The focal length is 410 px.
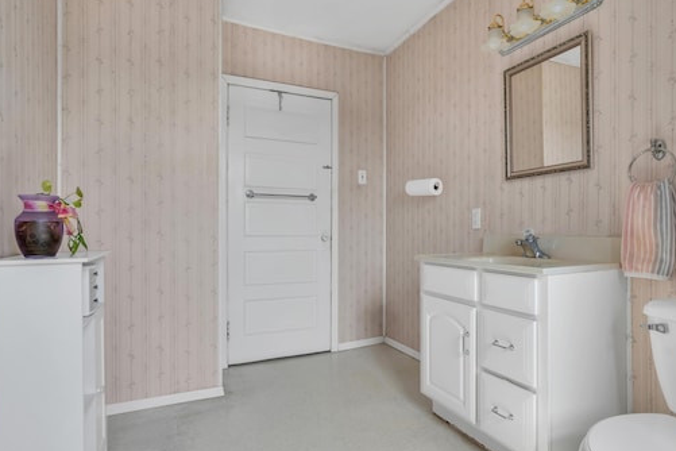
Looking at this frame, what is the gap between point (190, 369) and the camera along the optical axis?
8.23 feet

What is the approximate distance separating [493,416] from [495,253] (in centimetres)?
89

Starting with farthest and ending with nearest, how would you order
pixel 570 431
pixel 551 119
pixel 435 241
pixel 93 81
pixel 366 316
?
pixel 366 316, pixel 435 241, pixel 93 81, pixel 551 119, pixel 570 431

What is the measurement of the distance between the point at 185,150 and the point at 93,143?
45 centimetres

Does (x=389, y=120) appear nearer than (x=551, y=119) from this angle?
No

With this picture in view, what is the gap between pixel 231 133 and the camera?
306cm

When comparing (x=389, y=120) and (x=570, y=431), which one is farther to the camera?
(x=389, y=120)

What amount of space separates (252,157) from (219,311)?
1.16m

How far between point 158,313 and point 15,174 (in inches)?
41.8

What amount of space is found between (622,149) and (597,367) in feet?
2.91

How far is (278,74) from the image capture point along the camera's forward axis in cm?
322

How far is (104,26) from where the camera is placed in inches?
93.6

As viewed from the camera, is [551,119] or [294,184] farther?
[294,184]

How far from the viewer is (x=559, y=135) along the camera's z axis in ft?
6.19

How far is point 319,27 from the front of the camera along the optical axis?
3162mm

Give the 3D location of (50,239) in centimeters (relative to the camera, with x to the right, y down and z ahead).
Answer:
(-98, 5, 150)

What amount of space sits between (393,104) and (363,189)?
0.76 m

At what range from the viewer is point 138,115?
243 centimetres

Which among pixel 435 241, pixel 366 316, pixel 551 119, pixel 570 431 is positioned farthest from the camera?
pixel 366 316

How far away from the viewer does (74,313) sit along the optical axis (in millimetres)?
1424

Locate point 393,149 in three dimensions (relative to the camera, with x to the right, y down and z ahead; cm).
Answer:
(47, -64, 342)

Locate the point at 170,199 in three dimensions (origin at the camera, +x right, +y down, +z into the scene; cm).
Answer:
(-96, -15, 249)

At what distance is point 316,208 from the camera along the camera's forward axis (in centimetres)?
330
